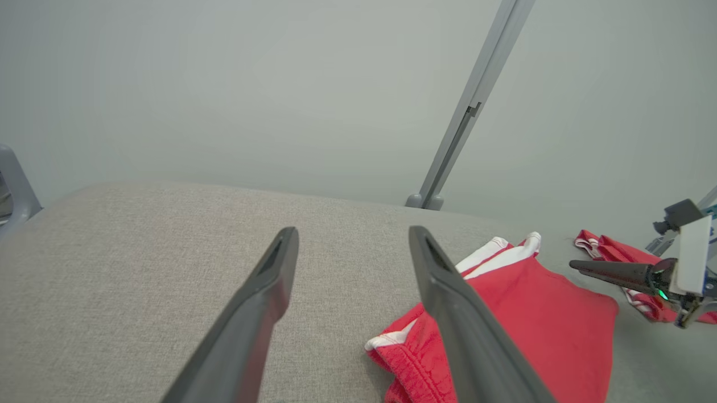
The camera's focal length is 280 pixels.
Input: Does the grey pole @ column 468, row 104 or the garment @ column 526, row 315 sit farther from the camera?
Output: the grey pole
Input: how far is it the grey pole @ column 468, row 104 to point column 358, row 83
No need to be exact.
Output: 269 mm
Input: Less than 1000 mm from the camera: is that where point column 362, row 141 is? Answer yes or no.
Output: yes
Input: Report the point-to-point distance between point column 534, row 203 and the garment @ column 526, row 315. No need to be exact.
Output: 683 mm
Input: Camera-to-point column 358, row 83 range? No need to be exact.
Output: 595 mm
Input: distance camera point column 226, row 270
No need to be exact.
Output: 276 mm
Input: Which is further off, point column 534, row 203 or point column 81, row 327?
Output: point column 534, row 203
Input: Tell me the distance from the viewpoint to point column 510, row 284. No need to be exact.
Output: 320 mm
